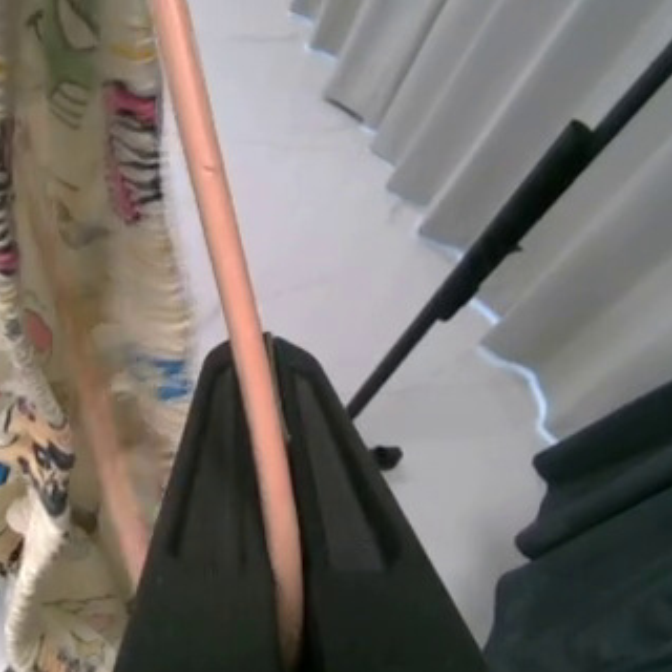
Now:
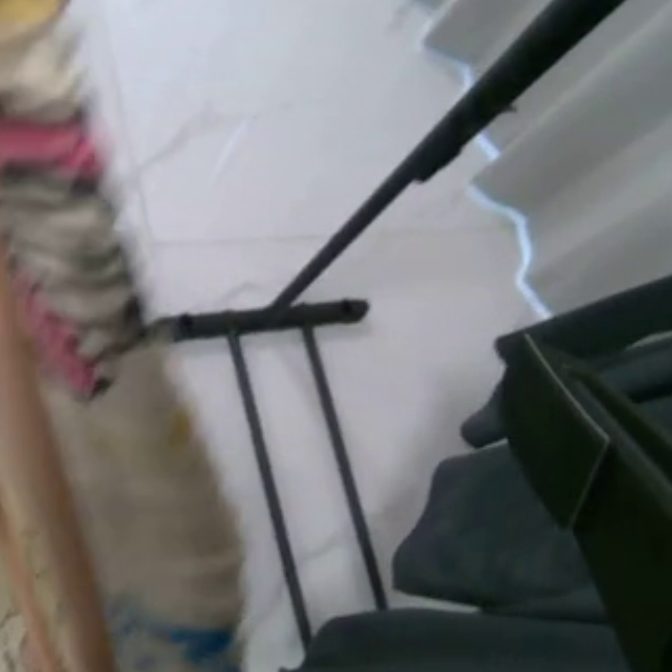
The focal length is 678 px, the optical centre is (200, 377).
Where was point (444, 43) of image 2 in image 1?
[435, 231]
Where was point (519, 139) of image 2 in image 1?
[516, 305]
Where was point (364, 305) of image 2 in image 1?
[397, 452]
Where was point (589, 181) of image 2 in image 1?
[586, 335]
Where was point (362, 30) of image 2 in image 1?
[364, 224]
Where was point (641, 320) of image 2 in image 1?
[665, 419]
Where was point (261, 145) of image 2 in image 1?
[287, 317]
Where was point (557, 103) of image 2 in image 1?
[545, 271]
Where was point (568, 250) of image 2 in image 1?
[580, 397]
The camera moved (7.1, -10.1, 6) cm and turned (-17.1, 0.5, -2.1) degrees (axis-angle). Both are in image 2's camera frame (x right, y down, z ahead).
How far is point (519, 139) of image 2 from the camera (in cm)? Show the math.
In image 1: (516, 305)
Lens distortion: small
Without the rotation = (516, 305) rotated by (17.1, -0.5, 2.1) degrees = (540, 101)
Disparity in y = 101 - 139 = -38 px
Pixels from centre = 101 - 377 = -276 px
Depth = (focal length × move down - pixels from centre × move ahead) / disparity = (678 × (-10.1) - (-276) × 6) / (-38) = (-6847.8 - (-1656)) / (-38) = -5191.8 / (-38) = 136.6 cm
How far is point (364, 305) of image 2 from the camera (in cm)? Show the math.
In image 1: (397, 452)
Lens distortion: small
Without the rotation = (397, 452) rotated by (17.1, -0.5, 2.1) degrees = (393, 255)
Disparity in y = 255 - 305 = -50 px
Pixels from centre = 255 - 377 = -122 px
Depth = (focal length × move down - pixels from centre × move ahead) / disparity = (678 × (-10.1) - (-122) × 6) / (-50) = (-6847.8 - (-732)) / (-50) = -6115.8 / (-50) = 122.3 cm
